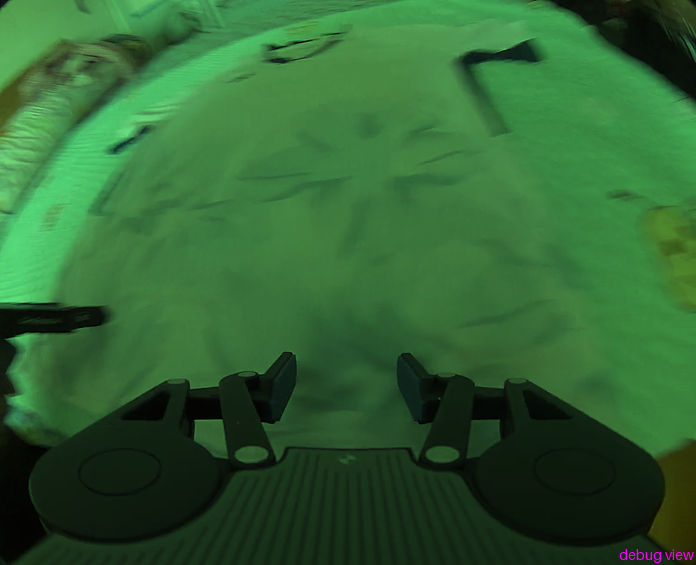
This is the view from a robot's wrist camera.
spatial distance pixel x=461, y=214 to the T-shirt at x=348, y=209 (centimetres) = 8
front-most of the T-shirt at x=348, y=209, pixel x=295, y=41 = T-shirt at x=348, y=209
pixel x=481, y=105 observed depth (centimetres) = 27
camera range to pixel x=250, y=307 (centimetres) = 20
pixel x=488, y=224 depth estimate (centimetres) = 19
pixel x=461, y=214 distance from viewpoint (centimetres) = 20
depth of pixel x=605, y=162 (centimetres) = 20
